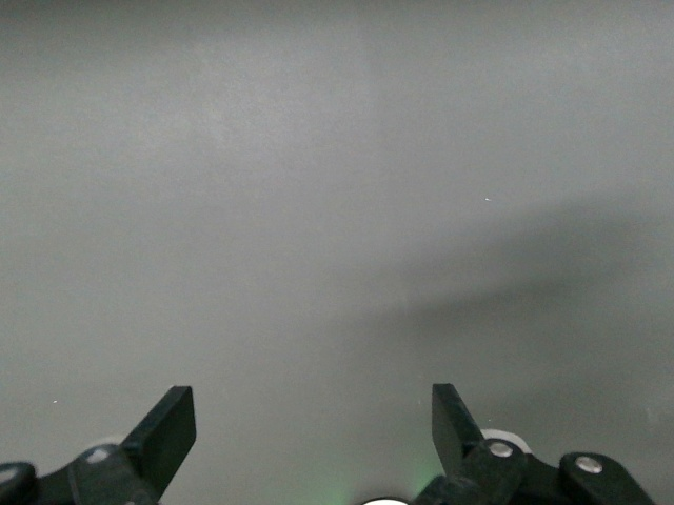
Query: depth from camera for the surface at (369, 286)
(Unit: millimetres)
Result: about 599mm
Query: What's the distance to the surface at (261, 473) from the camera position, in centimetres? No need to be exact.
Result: about 66cm
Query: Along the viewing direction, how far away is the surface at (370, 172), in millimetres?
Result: about 566mm
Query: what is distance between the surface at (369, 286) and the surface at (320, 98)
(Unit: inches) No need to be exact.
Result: about 11in
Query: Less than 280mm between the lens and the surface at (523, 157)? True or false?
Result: false
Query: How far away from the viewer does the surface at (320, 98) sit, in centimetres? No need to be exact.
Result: about 55cm
